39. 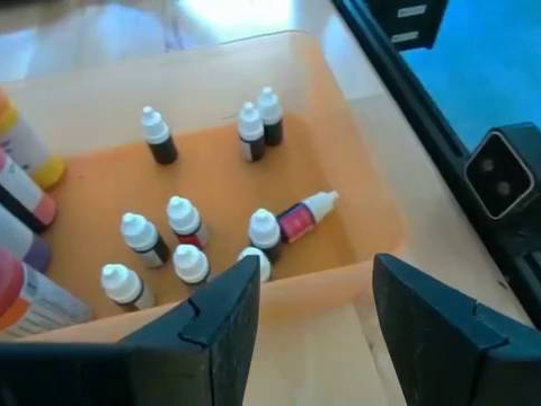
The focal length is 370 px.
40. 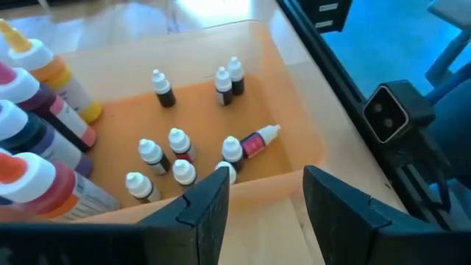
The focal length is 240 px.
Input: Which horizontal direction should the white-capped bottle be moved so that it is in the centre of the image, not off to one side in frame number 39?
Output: right
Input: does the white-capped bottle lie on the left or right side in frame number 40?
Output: left
